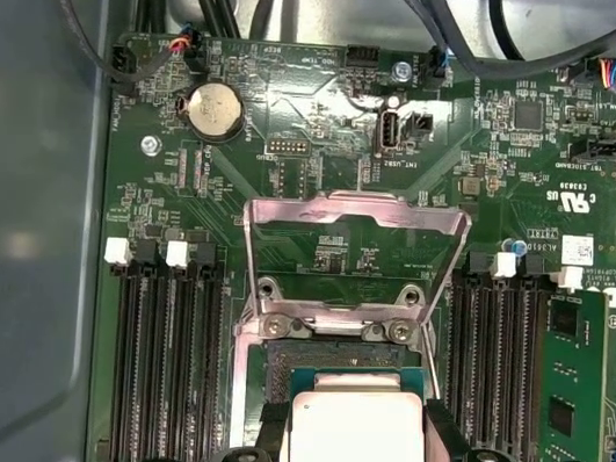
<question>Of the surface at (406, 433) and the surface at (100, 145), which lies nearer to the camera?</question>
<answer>The surface at (406, 433).</answer>
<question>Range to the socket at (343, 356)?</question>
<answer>Roughly 0.170 m.</answer>
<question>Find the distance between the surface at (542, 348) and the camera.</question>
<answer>Roughly 0.167 m.</answer>
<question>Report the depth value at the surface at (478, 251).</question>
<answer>Roughly 0.176 m.</answer>
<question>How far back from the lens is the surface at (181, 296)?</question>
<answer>Roughly 0.171 m.</answer>
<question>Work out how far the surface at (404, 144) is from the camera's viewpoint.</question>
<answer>Roughly 0.178 m.</answer>
